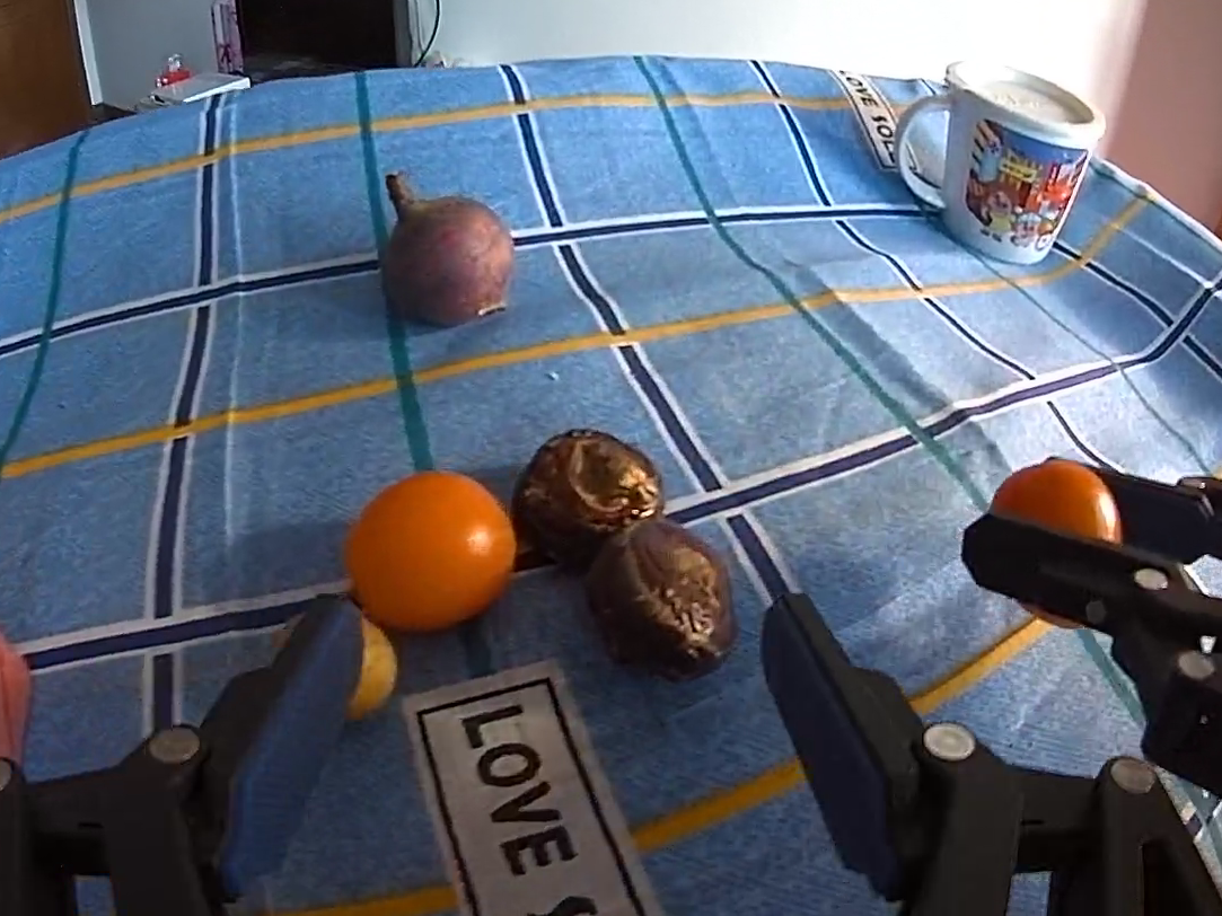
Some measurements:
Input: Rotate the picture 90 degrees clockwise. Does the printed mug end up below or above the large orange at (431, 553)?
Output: below
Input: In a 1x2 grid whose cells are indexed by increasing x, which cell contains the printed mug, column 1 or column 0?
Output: column 1
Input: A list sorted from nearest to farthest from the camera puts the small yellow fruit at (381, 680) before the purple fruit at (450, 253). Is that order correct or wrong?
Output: correct
